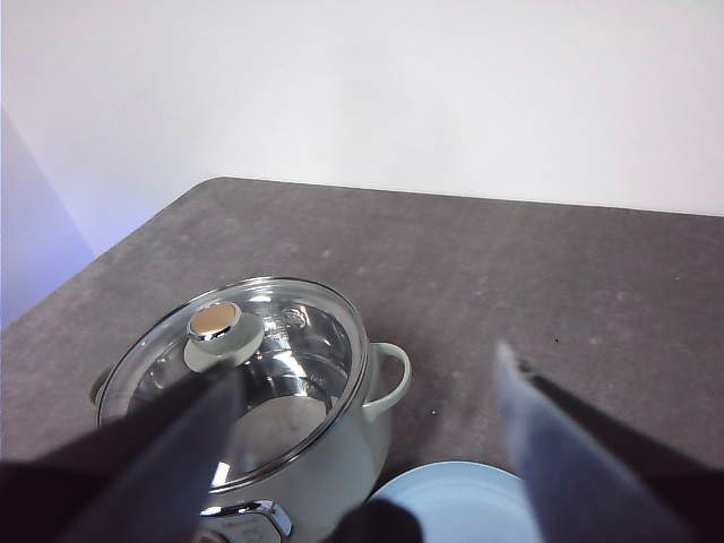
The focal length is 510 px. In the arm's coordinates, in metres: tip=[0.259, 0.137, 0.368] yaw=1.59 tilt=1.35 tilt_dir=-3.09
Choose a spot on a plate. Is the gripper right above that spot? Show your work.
Plate: pixel (464, 502)
Spot straight below the gripper: below the image
Offset right in the image ≈ 0.039 m
Offset up in the image ≈ 0.162 m
Image right, in the arm's axes = (cos(yaw), sin(yaw)) = (cos(1.59), sin(1.59)) = (-0.019, 1.000)
Image up, in the arm's axes = (-sin(yaw), cos(yaw)) = (-1.000, -0.019)
Move = offset right × image right + offset up × image up = 0.039 × (-0.019, 1.000) + 0.162 × (-1.000, -0.019) = (-0.163, 0.036) m
New position = tip + move = (0.259, 0.137) + (-0.163, 0.036) = (0.096, 0.173) m
Length of the move = √((-0.163)² + 0.036²) = 0.167 m
Lined up (within 0.02 m)? 0.167 ≥ 0.02, so no
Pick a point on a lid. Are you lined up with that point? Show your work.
Lid: pixel (295, 339)
Spot straight below the gripper: below the image
Offset right in the image ≈ -0.114 m
Offset up in the image ≈ 0.310 m
Image right, in the arm's axes = (cos(yaw), sin(yaw)) = (cos(1.59), sin(1.59)) = (-0.019, 1.000)
Image up, in the arm's axes = (-sin(yaw), cos(yaw)) = (-1.000, -0.019)
Move = offset right × image right + offset up × image up = -0.114 × (-0.019, 1.000) + 0.310 × (-1.000, -0.019) = (-0.308, -0.120) m
New position = tip + move = (0.259, 0.137) + (-0.308, -0.120) = (-0.049, 0.017) m
Length of the move = √((-0.308)² + (-0.120)²) = 0.331 m
Lined up (within 0.02 m)? 0.331 ≥ 0.02, so no
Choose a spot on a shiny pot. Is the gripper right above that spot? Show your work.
Shiny pot: pixel (306, 455)
Spot straight below the gripper: below the image
Offset right in the image ≈ -0.076 m
Offset up in the image ≈ 0.138 m
Image right, in the arm's axes = (cos(yaw), sin(yaw)) = (cos(1.59), sin(1.59)) = (-0.019, 1.000)
Image up, in the arm's axes = (-sin(yaw), cos(yaw)) = (-1.000, -0.019)
Move = offset right × image right + offset up × image up = -0.076 × (-0.019, 1.000) + 0.138 × (-1.000, -0.019) = (-0.137, -0.079) m
New position = tip + move = (0.259, 0.137) + (-0.137, -0.079) = (0.122, 0.058) m
Length of the move = √((-0.137)² + (-0.079)²) = 0.158 m
Lined up (within 0.02 m)? 0.158 ≥ 0.02, so no
